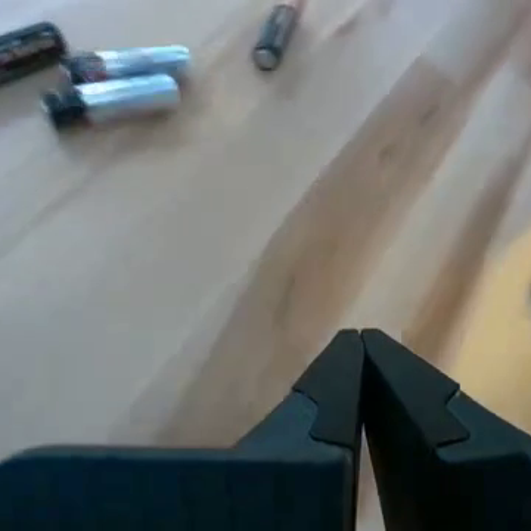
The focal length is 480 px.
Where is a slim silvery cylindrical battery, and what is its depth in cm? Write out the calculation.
Pixel: (90, 103)
Endpoints: (44, 110), (178, 90)
Size in the image = sqrt((178 - 44)^2 + (110 - 90)^2) = 135 px
True size ≈ 5.1 cm
Depth = focal length * true size / size in the image = 480 * 5.1 / 135 = 18.1 cm
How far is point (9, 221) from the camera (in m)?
0.163
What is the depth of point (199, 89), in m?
0.212
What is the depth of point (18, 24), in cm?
19.3
